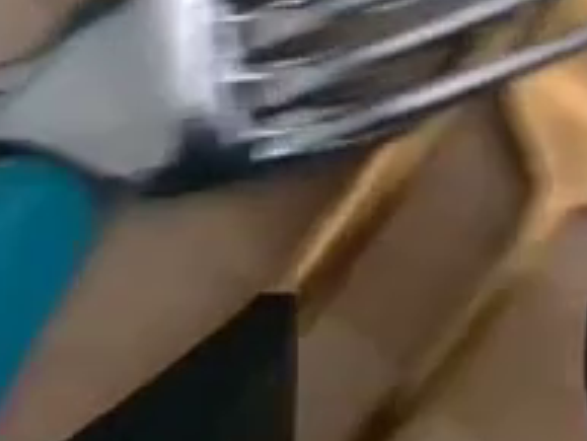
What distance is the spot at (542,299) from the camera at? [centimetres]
It's roughly 12.6 cm from the lens.
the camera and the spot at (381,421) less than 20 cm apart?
yes
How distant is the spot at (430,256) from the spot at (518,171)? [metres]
I'd say 0.016 m.
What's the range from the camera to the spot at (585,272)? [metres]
0.126 m from the camera.
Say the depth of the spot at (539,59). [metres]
Maybe 0.123 m.
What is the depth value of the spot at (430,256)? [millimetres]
Depth: 124 mm.
